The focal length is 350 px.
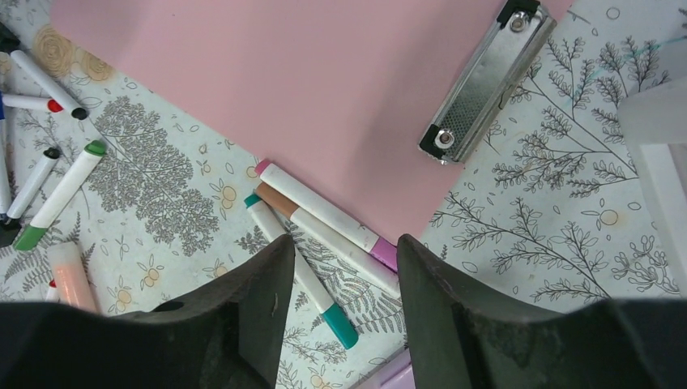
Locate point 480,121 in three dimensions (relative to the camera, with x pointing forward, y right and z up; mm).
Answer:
(203, 77, 44)

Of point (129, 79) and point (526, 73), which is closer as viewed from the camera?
point (526, 73)

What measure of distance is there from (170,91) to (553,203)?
0.263 metres

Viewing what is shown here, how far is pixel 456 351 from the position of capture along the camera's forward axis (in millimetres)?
68

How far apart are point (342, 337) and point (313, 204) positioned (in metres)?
0.091

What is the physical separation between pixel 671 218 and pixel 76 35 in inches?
15.86

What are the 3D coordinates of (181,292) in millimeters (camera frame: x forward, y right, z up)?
(270, -128, -73)

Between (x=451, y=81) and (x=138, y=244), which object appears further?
(x=138, y=244)

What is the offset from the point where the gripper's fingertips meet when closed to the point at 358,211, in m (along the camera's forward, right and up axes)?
(0.081, 0.008, 0.010)

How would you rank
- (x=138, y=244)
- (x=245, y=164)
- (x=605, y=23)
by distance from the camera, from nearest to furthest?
(x=605, y=23) < (x=245, y=164) < (x=138, y=244)

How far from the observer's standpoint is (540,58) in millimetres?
197

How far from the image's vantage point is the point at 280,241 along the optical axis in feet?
0.435

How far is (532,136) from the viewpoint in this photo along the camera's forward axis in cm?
20.2

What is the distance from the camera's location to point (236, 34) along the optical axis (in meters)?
0.232

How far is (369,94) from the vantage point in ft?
0.717

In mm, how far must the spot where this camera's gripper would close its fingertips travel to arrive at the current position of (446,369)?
80

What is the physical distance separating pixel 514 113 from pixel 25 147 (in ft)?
1.214

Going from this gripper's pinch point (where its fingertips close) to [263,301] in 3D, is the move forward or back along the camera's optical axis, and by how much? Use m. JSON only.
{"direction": "back", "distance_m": 0.053}

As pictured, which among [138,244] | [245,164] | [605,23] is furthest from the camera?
[138,244]

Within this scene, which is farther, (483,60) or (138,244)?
(138,244)

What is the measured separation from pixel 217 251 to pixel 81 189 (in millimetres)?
128

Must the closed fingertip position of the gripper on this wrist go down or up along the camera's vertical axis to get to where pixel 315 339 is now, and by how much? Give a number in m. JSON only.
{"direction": "down", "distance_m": 0.082}

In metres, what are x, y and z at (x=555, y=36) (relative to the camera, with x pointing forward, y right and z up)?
(0.193, 0.116, 0.090)

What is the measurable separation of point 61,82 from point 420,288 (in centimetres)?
31.6

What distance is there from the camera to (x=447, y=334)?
74 millimetres

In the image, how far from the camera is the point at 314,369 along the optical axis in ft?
0.831

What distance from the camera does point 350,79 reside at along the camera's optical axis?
0.220m
